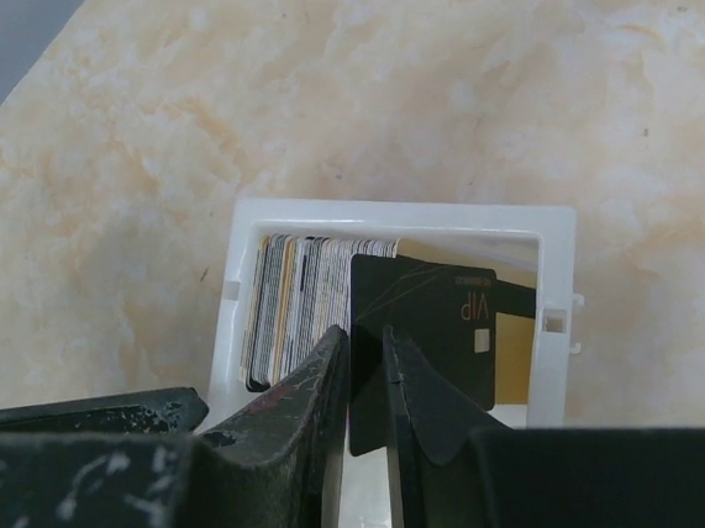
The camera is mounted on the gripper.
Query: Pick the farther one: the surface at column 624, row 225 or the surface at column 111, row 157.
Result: the surface at column 111, row 157
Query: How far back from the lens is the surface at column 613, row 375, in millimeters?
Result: around 215 mm
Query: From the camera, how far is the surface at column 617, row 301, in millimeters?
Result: around 219 mm
